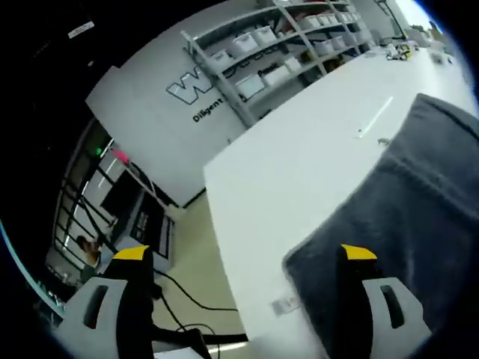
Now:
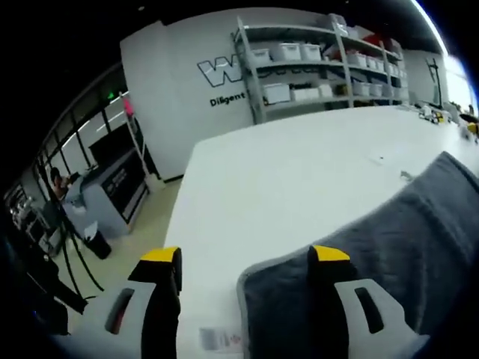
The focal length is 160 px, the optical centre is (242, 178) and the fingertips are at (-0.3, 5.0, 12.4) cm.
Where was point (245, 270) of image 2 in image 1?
[284, 256]
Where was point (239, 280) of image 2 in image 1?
[282, 265]
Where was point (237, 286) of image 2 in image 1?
[282, 269]
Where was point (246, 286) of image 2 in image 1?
[287, 267]
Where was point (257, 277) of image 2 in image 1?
[292, 259]
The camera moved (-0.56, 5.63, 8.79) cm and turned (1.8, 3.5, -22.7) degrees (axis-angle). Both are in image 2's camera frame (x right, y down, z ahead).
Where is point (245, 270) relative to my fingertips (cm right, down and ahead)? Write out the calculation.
Match in image 1: (284, 256)
Lens distortion: too large to triangulate
Depth ~ 15.2 cm
Right of the camera ~ 0.3 cm
Down from the camera ~ 9.9 cm
Offset = (right, down, depth) - fingertips = (0.3, 9.9, 15.2) - (-0.3, 5.0, 12.4) = (0.6, 4.9, 2.8) cm
Between the fingers? no
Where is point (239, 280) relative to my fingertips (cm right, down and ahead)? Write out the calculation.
Match in image 1: (282, 265)
Lens distortion: too large to triangulate
Depth ~ 14.1 cm
Right of the camera ~ -0.2 cm
Down from the camera ~ 10.5 cm
Offset = (right, down, depth) - fingertips = (-0.2, 10.5, 14.1) - (-0.3, 5.0, 12.4) = (0.1, 5.5, 1.7) cm
Between the fingers? no
